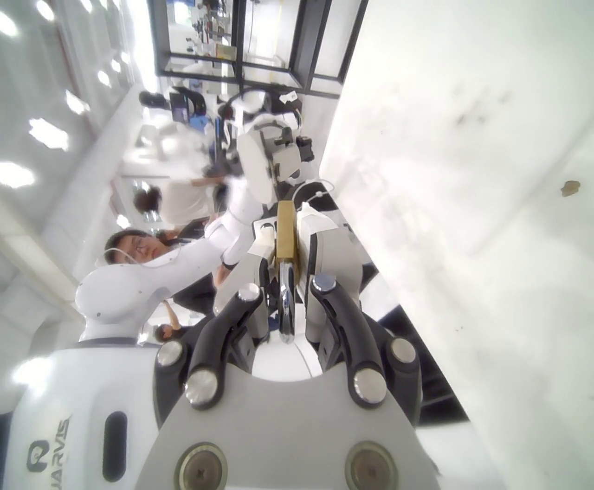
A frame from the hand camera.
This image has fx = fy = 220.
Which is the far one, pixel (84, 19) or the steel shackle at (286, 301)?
Pixel (84, 19).

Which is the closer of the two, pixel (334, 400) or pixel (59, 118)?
Pixel (334, 400).

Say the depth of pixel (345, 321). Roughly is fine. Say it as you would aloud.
Seven centimetres.

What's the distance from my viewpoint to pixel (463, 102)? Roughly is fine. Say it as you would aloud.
Twenty-three centimetres.

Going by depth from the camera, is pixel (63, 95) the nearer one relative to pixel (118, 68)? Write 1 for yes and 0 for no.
1

